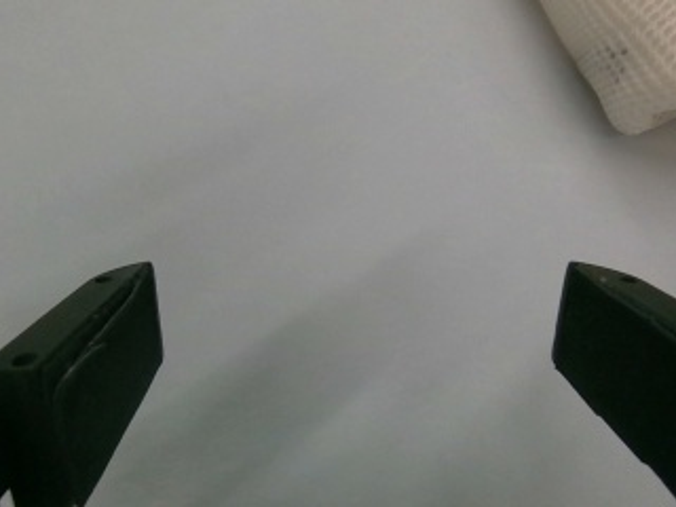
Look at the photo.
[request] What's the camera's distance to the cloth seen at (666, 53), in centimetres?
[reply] 17.3cm
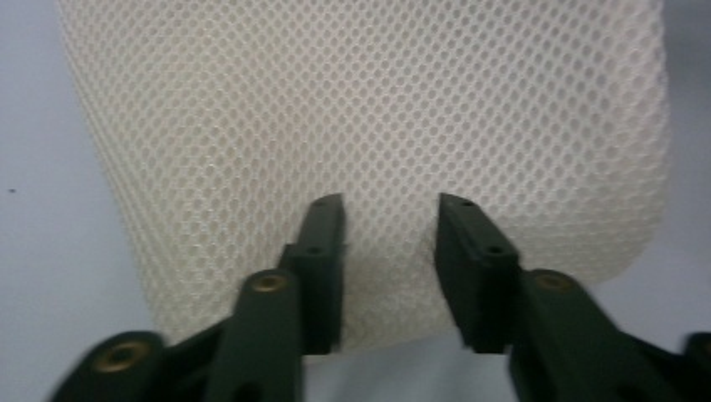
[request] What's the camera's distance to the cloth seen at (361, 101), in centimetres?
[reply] 10.6cm
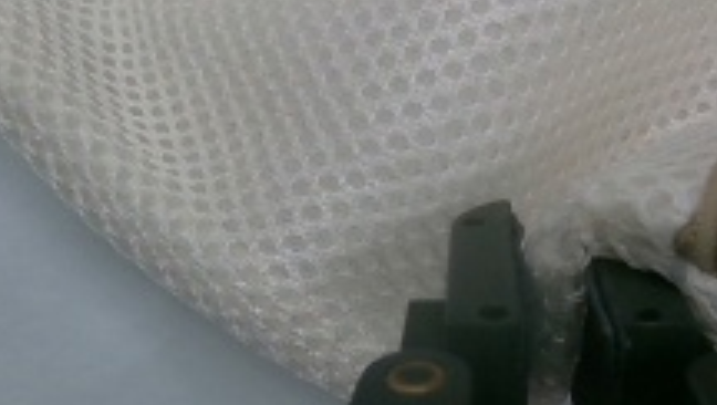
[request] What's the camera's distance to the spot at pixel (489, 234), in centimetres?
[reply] 9.3cm
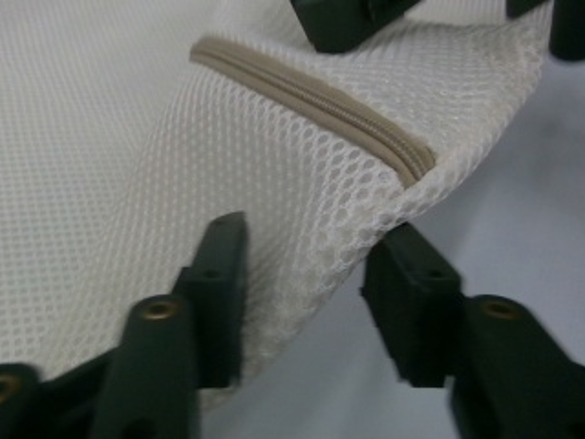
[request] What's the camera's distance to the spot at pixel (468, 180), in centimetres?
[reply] 23.0cm
